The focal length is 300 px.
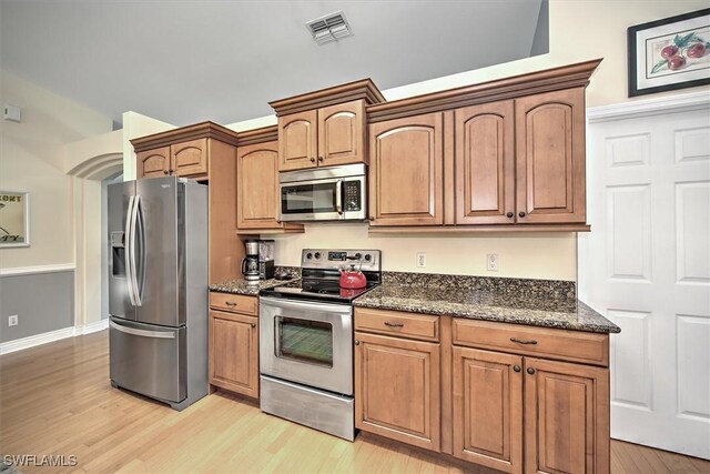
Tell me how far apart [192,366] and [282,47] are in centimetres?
285

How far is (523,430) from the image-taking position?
5.04ft

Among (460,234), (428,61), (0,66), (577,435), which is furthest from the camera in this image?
(0,66)

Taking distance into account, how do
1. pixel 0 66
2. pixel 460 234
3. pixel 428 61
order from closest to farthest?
pixel 460 234 < pixel 428 61 < pixel 0 66

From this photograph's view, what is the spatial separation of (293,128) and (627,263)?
2.53 meters

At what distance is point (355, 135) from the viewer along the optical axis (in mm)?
2164

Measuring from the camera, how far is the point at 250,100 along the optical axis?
372 centimetres

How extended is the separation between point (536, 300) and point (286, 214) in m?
1.90

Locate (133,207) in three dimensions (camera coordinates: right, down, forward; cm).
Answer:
(-183, -25, 248)

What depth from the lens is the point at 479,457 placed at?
5.34 ft

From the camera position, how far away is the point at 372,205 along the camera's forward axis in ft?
7.25

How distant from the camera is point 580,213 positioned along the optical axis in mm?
1688

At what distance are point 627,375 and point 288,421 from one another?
91.2 inches

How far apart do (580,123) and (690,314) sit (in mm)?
1357

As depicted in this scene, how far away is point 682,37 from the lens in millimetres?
1806

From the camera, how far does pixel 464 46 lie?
2.69 m

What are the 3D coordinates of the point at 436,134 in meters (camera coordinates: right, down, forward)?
(0.55, -0.68, 2.01)

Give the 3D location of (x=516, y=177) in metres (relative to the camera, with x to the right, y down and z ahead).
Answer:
(0.98, -0.36, 1.82)

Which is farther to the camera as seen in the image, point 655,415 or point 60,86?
point 60,86

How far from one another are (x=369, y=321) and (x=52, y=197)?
4.68 meters

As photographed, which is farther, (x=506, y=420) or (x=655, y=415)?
(x=655, y=415)

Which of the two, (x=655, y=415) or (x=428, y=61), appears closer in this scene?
(x=655, y=415)

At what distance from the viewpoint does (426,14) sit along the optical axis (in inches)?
91.4
